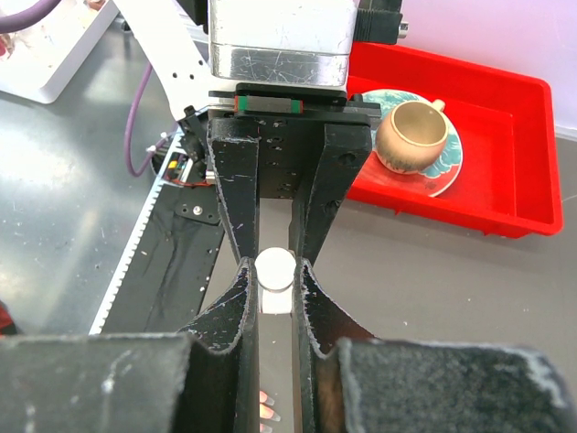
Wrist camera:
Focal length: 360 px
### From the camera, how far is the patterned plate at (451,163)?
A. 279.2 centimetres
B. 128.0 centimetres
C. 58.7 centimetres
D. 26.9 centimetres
C.

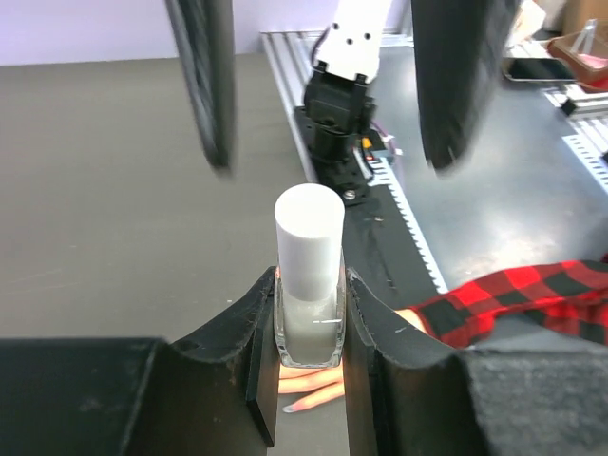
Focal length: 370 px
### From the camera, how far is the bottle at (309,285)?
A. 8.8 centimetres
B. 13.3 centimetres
A.

